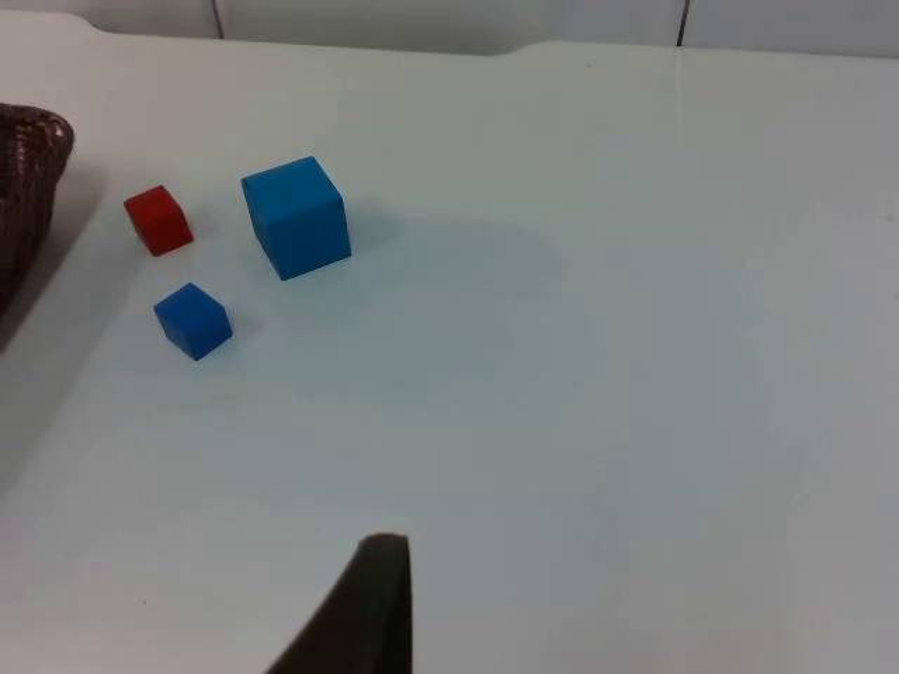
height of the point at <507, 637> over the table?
~0 millimetres
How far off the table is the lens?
~381 millimetres
